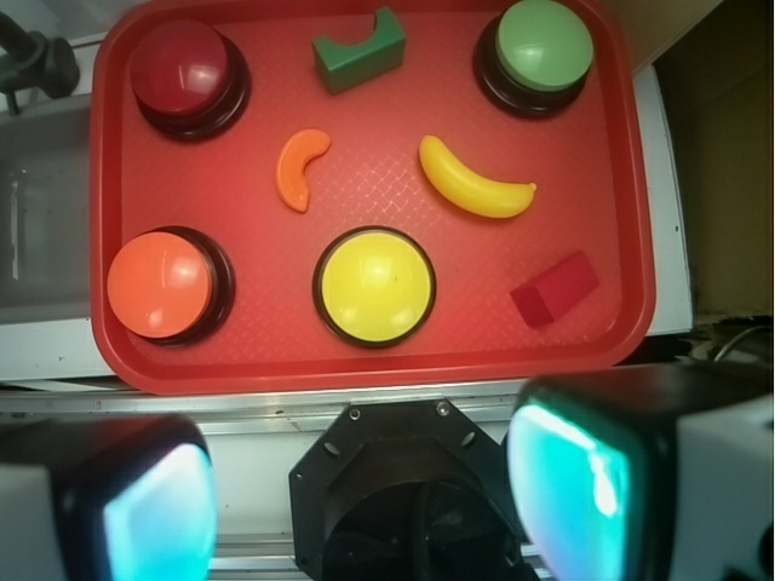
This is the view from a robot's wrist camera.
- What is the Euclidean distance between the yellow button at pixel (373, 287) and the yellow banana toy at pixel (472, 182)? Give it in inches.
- about 4.2 in
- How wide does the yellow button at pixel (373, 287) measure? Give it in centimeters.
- about 8.3 cm
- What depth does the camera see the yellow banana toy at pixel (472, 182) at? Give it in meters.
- about 0.287 m
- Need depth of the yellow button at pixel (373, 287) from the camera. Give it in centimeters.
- about 27.5 cm
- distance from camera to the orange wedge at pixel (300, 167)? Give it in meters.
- about 0.300 m
